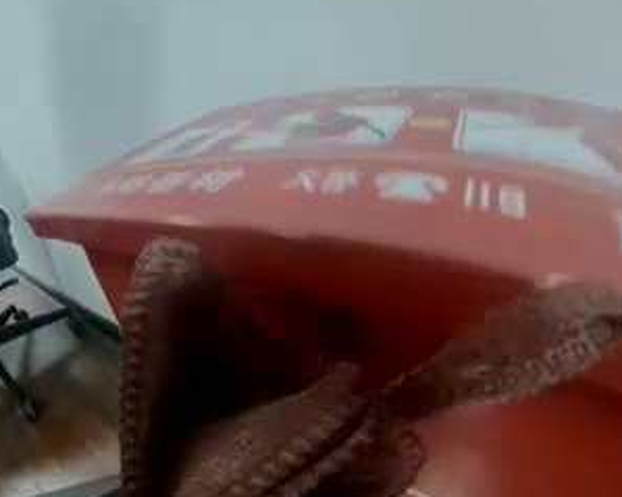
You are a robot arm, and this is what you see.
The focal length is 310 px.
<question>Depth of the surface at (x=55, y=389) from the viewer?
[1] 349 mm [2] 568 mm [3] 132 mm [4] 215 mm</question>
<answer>2</answer>
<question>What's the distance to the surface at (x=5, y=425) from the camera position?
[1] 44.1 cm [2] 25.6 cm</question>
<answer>1</answer>
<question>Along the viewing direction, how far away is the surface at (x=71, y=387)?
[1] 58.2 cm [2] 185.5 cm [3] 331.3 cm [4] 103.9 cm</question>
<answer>1</answer>
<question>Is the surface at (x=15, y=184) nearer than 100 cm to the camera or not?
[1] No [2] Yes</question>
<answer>2</answer>
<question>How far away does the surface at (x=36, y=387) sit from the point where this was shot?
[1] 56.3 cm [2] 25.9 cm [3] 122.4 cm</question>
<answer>1</answer>
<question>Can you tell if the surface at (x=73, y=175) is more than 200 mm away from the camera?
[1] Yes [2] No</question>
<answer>1</answer>
